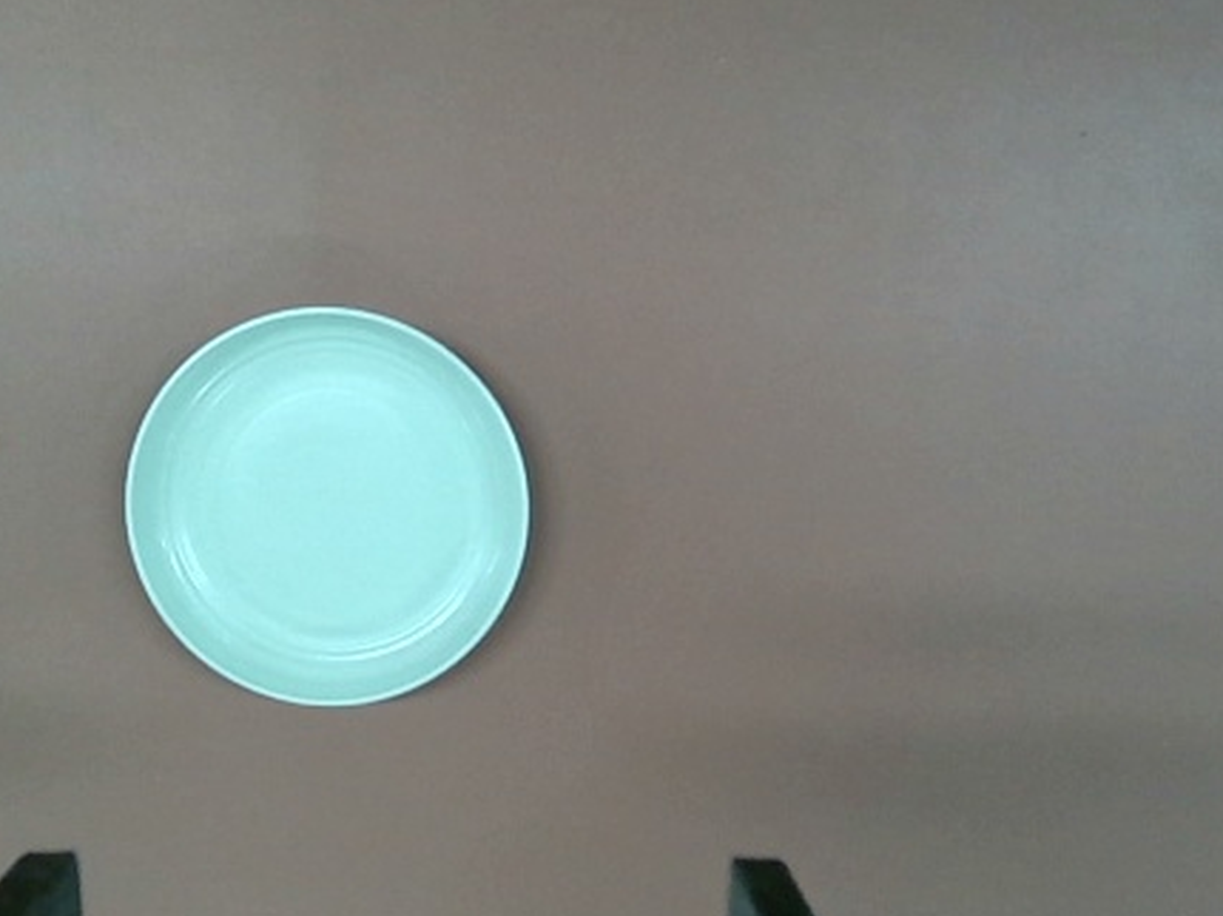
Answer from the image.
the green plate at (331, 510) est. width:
200 mm
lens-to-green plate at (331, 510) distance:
565 mm
